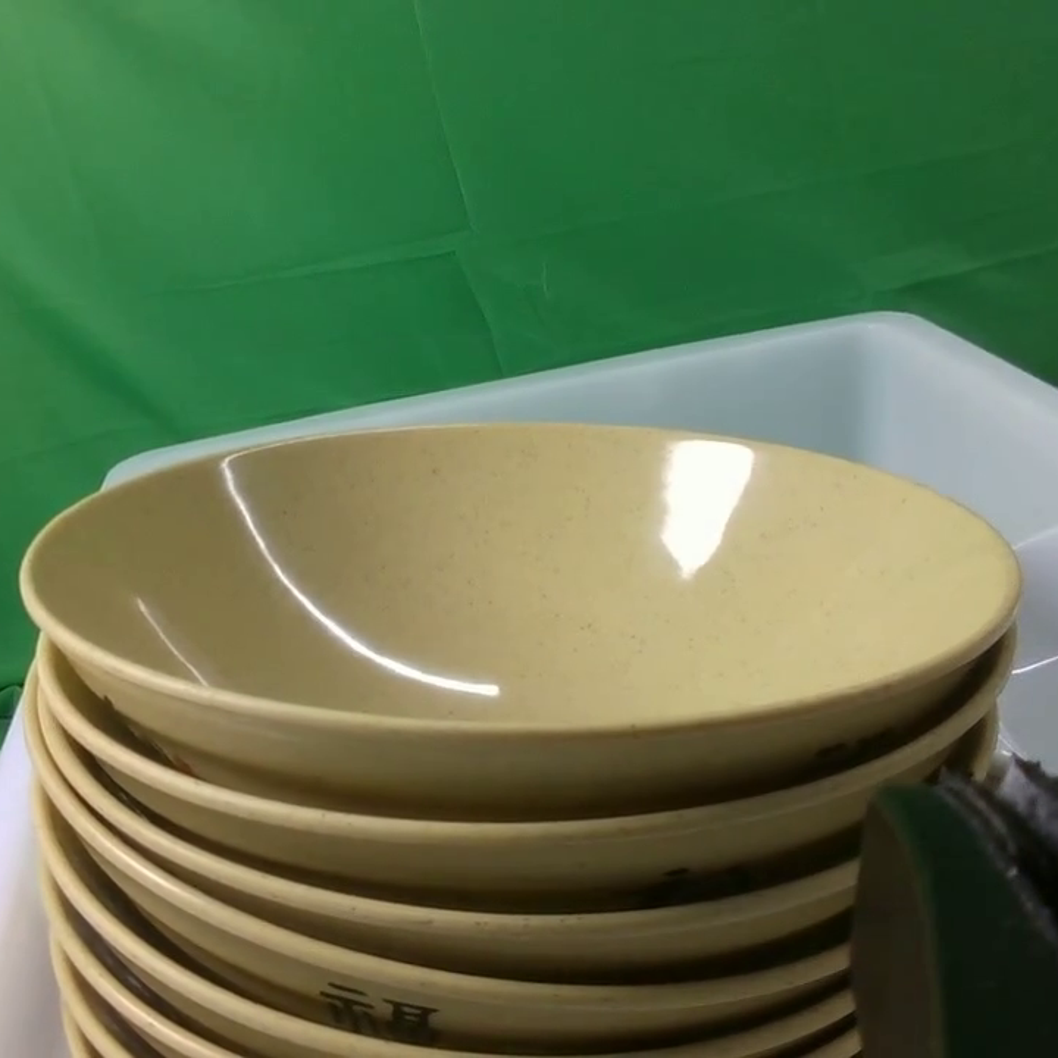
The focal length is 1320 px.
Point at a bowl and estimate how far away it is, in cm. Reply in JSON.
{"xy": [504, 619], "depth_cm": 37.2}
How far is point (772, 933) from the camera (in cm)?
22.9
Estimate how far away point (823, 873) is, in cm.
22.9
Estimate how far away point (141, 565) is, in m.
0.318
